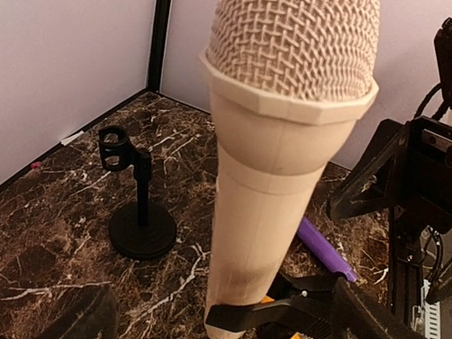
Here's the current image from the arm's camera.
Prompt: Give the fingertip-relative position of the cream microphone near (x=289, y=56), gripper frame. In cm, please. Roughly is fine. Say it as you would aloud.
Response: right one centimetre, up eight centimetres and forward one centimetre

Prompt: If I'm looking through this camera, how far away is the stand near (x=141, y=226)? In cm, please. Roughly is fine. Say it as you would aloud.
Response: forty-six centimetres

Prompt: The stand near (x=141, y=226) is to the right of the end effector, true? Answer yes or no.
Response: no

